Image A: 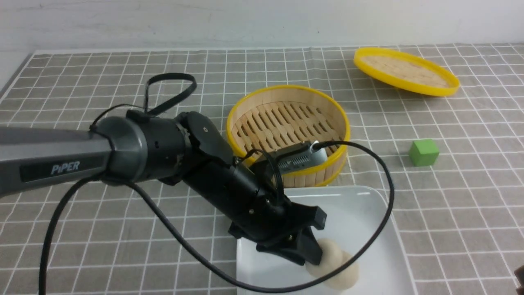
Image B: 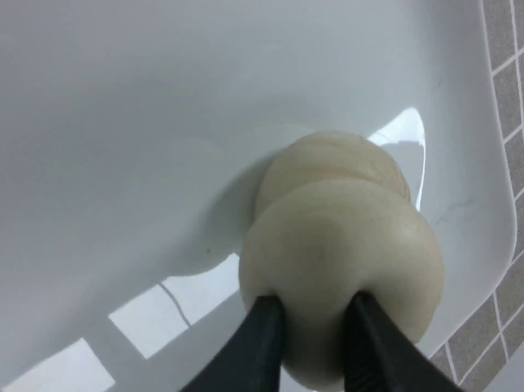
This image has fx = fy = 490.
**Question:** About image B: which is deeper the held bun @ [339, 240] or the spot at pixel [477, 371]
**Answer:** the spot at pixel [477, 371]

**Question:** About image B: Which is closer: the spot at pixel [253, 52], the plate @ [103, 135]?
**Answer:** the plate @ [103, 135]

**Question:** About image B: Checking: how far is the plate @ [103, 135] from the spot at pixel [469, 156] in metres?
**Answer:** 0.153 metres

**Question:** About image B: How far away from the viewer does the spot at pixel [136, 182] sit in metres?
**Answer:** 0.123 metres

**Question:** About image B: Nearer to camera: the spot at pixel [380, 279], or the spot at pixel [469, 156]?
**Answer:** the spot at pixel [380, 279]

